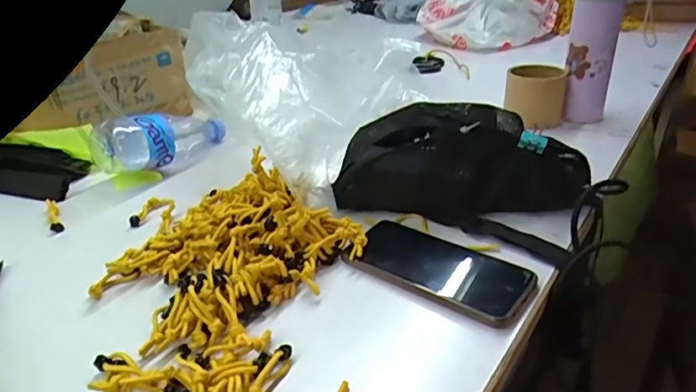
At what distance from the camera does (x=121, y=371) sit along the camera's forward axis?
351 millimetres

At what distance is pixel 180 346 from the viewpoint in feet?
1.21

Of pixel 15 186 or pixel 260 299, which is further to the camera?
pixel 15 186

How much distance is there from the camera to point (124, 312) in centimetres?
41.8

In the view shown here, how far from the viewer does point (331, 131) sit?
59.5 cm

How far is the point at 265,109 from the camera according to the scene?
0.52m

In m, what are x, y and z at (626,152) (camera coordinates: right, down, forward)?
(0.395, -0.061, 0.705)

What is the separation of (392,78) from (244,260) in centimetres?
48.4

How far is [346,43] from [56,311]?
131.5 cm

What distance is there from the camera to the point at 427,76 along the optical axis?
1.04 m

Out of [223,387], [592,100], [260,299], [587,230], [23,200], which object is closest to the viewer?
[223,387]

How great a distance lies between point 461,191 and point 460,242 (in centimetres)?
6.7

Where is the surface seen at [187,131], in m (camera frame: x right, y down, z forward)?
(-0.220, -0.088, 0.680)

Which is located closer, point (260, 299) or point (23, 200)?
point (260, 299)

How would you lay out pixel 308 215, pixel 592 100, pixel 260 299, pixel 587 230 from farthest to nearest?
pixel 592 100, pixel 587 230, pixel 308 215, pixel 260 299

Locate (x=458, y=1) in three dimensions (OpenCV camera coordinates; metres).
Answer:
(0.271, -0.477, 1.221)

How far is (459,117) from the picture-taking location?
0.51 metres

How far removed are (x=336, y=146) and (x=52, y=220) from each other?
329mm

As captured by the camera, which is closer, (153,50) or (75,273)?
(75,273)

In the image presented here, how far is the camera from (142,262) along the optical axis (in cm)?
45.6

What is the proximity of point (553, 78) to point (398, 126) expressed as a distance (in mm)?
317

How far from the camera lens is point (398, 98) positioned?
80.5 centimetres

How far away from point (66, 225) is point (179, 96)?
1.140ft
